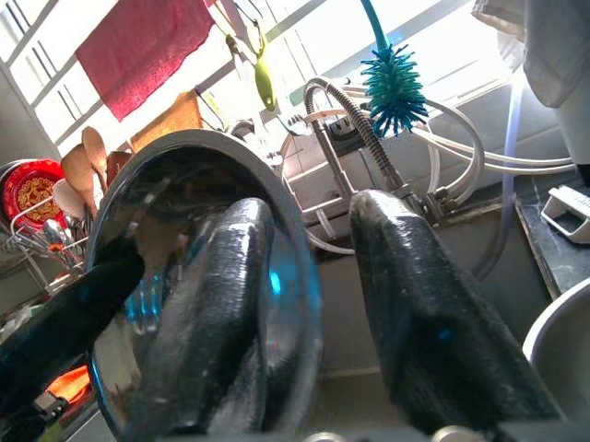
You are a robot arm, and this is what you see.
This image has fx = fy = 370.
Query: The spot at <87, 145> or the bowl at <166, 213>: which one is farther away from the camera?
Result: The spot at <87, 145>
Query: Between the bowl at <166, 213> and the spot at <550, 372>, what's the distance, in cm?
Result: About 19.8 cm
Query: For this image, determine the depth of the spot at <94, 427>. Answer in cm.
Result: About 45.4 cm
